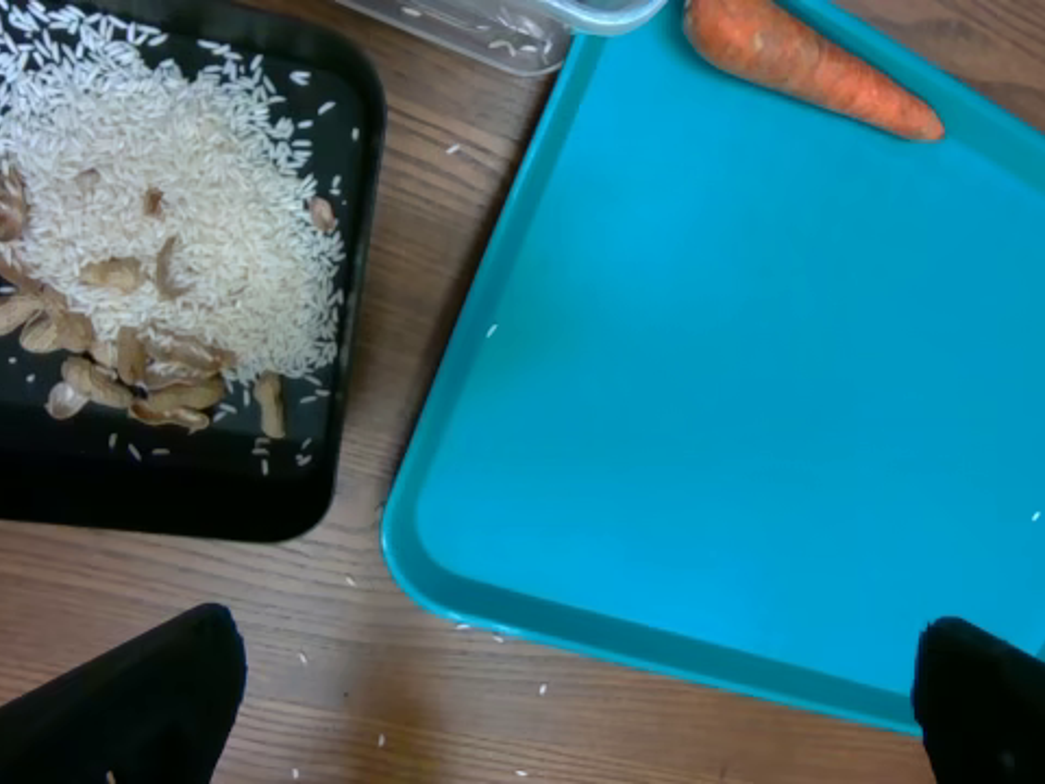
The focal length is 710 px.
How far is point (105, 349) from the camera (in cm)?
26.6
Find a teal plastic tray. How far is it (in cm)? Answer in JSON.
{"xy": [852, 380], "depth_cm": 34.1}
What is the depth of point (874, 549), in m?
0.376
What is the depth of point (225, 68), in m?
0.253
